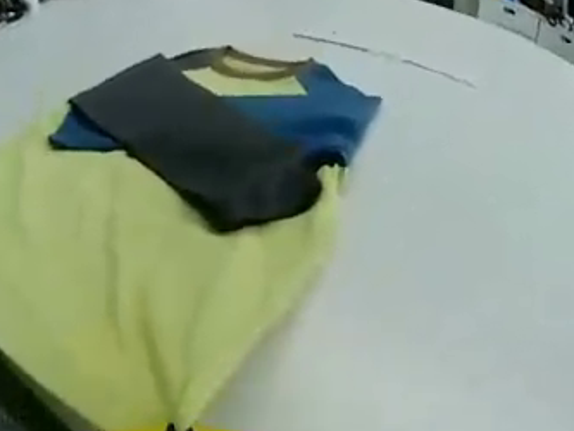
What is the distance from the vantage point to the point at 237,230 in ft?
0.785

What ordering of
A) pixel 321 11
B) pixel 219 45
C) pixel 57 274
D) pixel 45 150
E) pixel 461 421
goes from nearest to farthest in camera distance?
pixel 461 421 < pixel 57 274 < pixel 45 150 < pixel 219 45 < pixel 321 11

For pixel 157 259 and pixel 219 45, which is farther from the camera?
pixel 219 45

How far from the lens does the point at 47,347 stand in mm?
153

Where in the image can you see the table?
(499, 299)

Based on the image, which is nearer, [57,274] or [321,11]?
[57,274]

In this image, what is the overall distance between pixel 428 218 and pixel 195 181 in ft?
0.584

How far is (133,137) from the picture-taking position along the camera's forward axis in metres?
0.305

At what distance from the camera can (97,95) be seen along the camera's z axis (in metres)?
0.358

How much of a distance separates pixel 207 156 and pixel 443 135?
0.792 feet

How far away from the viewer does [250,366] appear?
180 mm

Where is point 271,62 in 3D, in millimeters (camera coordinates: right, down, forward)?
(-10, -196, 445)

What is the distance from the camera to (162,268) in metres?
0.206

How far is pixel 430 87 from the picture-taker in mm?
436

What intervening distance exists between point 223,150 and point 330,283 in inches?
5.58

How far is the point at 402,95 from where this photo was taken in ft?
1.343

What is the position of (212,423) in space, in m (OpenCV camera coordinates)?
(-0.032, 0.101, 0.156)

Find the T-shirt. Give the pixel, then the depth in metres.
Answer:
(111,256), 0.210 metres

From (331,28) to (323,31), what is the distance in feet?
0.094
